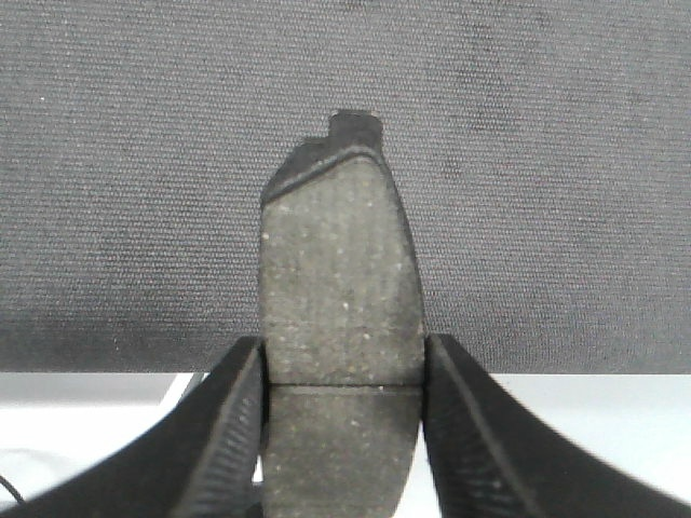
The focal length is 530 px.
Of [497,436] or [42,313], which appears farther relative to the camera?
[42,313]

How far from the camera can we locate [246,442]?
96 millimetres

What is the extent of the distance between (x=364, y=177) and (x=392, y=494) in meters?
0.07

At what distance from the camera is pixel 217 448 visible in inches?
2.98

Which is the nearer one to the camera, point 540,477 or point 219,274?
point 540,477

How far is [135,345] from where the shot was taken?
0.900 ft

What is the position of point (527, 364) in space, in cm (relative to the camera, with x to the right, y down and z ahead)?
(10.0, 6.6, 29.4)

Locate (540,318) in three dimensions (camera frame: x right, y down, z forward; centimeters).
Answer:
(11.2, 4.3, 30.8)

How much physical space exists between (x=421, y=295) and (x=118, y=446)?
0.88m

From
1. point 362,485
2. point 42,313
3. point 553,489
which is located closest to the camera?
point 553,489

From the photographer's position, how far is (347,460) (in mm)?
115

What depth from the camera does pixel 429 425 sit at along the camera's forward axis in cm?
11.1

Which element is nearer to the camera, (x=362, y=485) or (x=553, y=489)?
(x=553, y=489)

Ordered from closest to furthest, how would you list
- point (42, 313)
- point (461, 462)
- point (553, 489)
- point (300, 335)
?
1. point (553, 489)
2. point (461, 462)
3. point (300, 335)
4. point (42, 313)

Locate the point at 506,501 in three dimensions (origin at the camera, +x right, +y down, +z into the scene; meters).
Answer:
(0.021, 0.033, 0.070)

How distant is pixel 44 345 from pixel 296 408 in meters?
0.21

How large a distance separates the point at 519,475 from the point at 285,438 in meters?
0.06

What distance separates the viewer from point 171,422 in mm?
81

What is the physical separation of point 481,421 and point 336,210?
4.9 cm

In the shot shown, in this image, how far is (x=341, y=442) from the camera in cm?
11.4

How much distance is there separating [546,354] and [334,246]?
0.739ft

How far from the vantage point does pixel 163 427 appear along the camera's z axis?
0.262ft

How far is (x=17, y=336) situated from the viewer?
0.28 m
